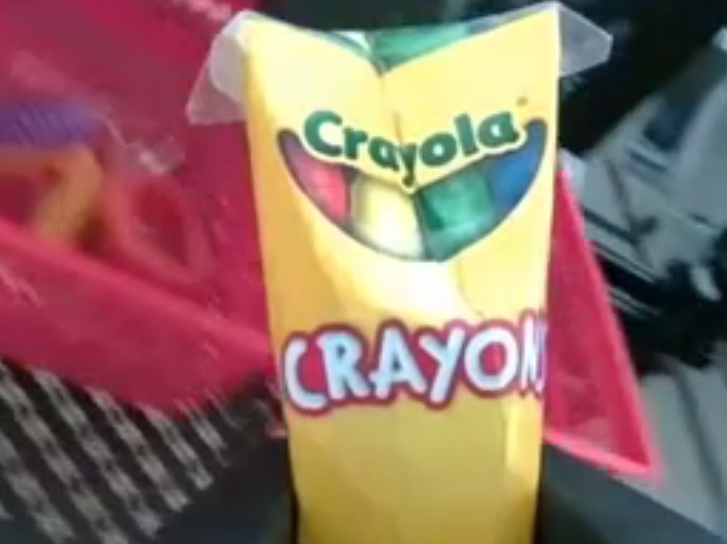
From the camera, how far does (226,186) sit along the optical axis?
0.974ft

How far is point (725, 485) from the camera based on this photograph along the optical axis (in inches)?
90.89

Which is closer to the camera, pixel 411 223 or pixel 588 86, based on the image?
pixel 411 223

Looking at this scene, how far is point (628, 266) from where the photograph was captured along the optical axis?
2.574ft

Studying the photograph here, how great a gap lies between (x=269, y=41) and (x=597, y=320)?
259 millimetres

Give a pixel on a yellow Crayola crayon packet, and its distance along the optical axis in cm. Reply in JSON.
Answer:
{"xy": [417, 272], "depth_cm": 8.6}

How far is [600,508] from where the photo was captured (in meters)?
0.084

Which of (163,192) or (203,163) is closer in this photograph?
(163,192)

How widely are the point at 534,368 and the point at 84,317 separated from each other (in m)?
0.138

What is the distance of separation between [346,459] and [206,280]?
0.178 meters

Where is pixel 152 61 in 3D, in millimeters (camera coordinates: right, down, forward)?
(-72, -71, 312)

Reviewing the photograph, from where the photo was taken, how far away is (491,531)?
0.086 metres

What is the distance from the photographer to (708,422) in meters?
2.465

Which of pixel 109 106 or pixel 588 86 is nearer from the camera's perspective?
pixel 109 106

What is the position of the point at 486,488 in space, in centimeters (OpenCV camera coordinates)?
(1.1, 2.0, 8.6)

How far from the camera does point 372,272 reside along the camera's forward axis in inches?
3.36

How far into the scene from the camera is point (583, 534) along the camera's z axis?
3.21 inches
